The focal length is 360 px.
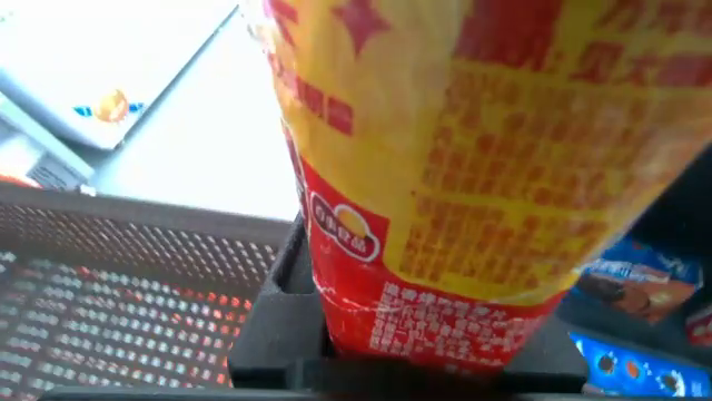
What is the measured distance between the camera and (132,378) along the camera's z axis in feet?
0.939

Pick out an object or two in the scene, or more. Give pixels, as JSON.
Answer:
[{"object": "can", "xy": [467, 167]}]

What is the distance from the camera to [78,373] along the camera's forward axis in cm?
29.2
